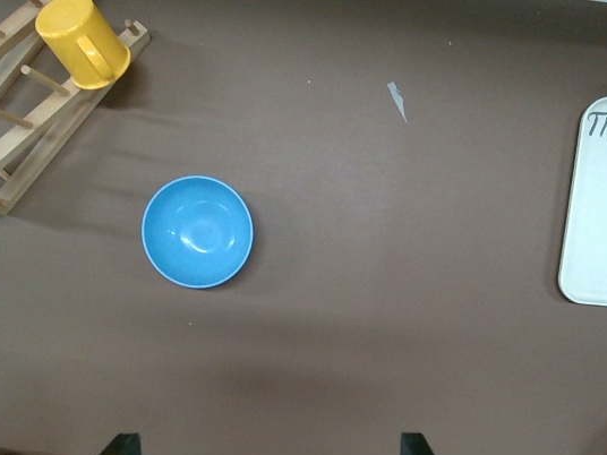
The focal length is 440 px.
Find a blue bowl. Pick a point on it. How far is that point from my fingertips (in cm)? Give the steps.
Where the fingertips would meet: pixel (272, 442), depth ≈ 16.4 cm
Blue bowl: pixel (197, 232), depth ≈ 56.4 cm
Ahead = object depth - fingertip depth = 56.4 - 16.4 = 40.0 cm
Right of the fingertips ≈ -12.2 cm
Down from the fingertips ≈ -11.9 cm
Total distance = √(ahead² + right² + down²) = √(40.0² + (-12.2)² + (-11.9)²) = 43.5 cm
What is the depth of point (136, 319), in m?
0.59
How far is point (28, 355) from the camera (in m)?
0.59
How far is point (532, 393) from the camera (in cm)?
58.8
